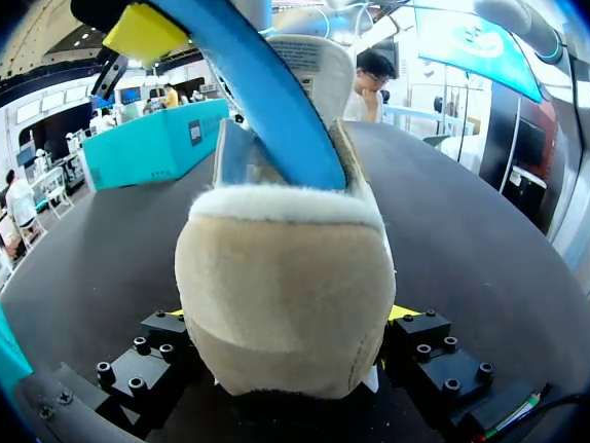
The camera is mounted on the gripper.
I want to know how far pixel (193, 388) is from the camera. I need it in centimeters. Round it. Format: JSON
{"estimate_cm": 9}
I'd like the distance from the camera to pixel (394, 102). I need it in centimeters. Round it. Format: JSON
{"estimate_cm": 398}
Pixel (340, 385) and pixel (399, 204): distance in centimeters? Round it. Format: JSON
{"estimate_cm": 26}
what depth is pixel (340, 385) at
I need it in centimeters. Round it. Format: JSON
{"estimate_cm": 5}
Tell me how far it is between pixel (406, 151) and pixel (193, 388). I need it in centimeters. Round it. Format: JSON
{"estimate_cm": 59}
